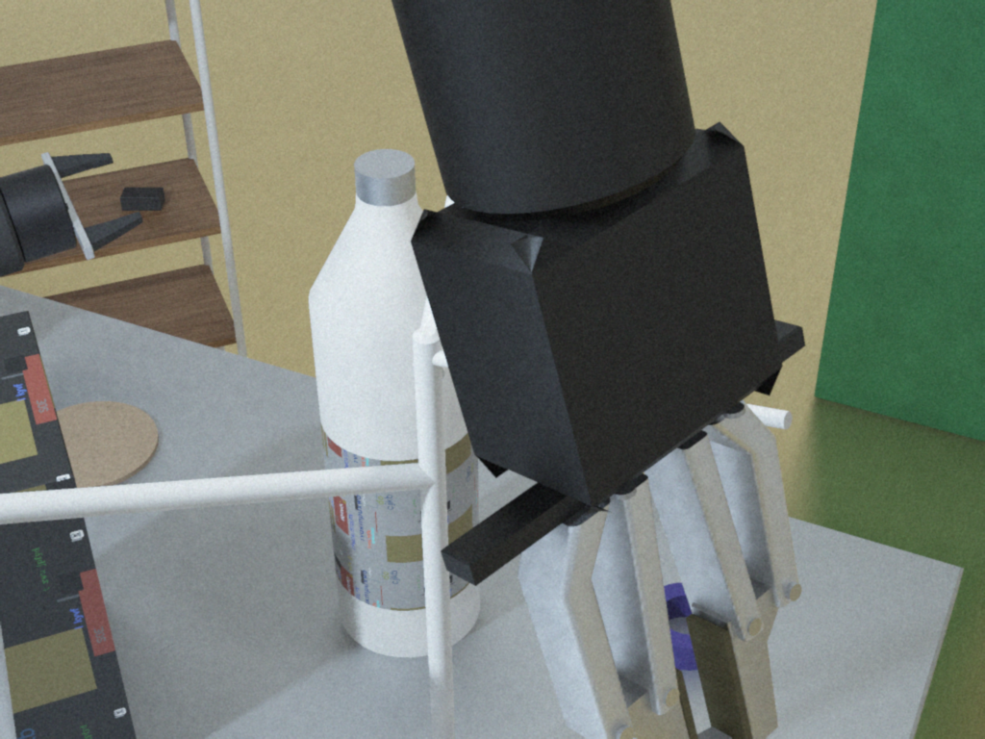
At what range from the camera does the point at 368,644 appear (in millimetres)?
876

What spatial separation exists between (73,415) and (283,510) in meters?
0.191

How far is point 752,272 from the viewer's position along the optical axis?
0.301 m

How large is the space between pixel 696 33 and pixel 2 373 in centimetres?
334.6

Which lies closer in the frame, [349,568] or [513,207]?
[513,207]

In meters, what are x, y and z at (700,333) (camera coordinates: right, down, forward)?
(0.042, -0.007, 0.295)

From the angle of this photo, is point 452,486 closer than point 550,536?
No

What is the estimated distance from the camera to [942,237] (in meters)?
2.321

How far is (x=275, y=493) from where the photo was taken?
0.541m

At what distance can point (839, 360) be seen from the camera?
2.535 m

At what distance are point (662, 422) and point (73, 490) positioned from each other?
28.4 cm

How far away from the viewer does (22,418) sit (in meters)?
0.710

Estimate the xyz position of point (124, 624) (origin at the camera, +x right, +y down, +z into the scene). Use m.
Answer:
(-0.227, 0.157, 0.896)

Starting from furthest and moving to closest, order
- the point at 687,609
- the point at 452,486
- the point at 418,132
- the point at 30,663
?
the point at 418,132 → the point at 687,609 → the point at 452,486 → the point at 30,663

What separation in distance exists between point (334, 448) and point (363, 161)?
6.52 inches

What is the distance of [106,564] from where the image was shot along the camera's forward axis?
93.8 centimetres

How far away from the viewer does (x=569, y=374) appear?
0.901 ft
